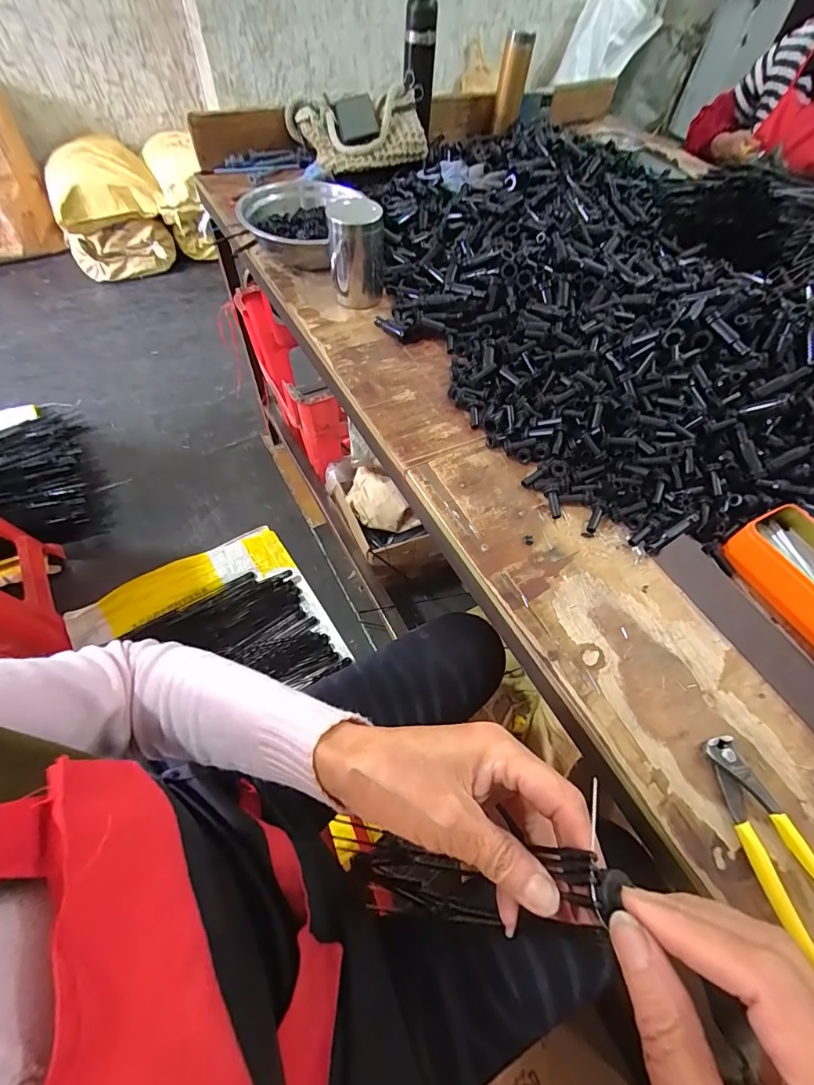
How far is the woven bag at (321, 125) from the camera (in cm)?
90.3
